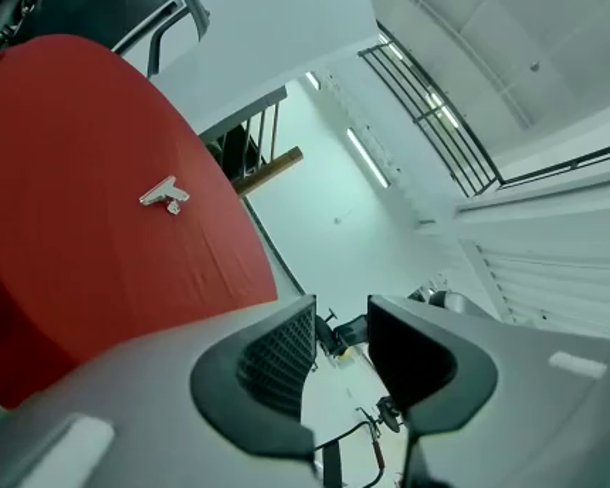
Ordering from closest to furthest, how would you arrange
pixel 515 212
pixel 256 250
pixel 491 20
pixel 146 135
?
pixel 146 135 < pixel 256 250 < pixel 515 212 < pixel 491 20

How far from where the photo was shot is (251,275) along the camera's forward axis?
0.740m

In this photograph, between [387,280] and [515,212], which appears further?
[387,280]

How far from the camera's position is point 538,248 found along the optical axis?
4.130 feet

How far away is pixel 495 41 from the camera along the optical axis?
1.965 metres

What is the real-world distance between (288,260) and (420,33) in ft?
20.710

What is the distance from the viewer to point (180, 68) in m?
0.974

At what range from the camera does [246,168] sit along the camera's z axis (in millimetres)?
2700

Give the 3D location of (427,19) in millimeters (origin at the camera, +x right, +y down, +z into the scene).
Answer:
(2683, -5103, 2696)

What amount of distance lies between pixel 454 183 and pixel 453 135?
851mm

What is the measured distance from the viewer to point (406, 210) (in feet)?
12.479

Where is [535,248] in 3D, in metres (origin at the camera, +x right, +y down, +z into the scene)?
(2.024, 0.169, 1.295)

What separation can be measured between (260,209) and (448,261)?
381.1 centimetres

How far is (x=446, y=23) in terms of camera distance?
2467 mm

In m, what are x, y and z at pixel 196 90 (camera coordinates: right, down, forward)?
(-0.685, -0.864, 1.022)

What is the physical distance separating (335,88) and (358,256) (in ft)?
10.525

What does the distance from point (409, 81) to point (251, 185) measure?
291.2 centimetres

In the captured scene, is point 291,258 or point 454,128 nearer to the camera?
point 454,128

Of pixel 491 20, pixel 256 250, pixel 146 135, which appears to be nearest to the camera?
pixel 146 135

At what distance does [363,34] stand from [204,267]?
158.9 centimetres

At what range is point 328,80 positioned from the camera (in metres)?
3.223

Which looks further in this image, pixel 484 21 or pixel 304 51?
pixel 484 21

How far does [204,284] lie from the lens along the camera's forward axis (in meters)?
0.490
